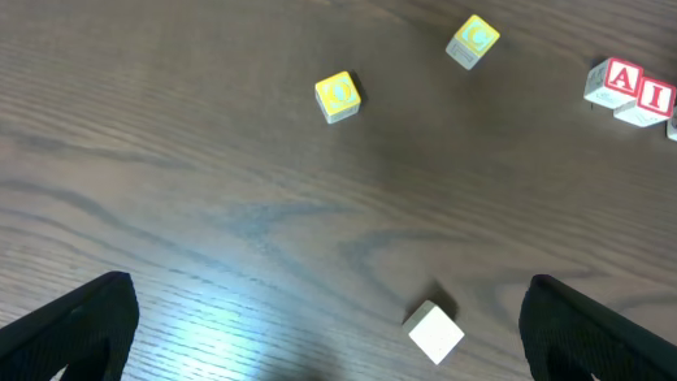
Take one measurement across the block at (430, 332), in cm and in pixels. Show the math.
Real size ≈ 3.1 cm
Opposite edges: (418, 345), (448, 316)
Apparent size = √((448 − 418)² + (345 − 316)²) = 42 px
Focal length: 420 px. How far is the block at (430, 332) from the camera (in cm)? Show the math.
Depth = focal length × real size / apparent size = 420 × 3.1 / 42 = 31.0 cm
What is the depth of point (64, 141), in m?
0.368
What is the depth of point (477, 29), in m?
0.362
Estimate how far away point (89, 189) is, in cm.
35.9
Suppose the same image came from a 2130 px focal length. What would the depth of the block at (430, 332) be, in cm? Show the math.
Depth = focal length × real size / apparent size = 2130 × 3.1 / 42 = 157.2 cm
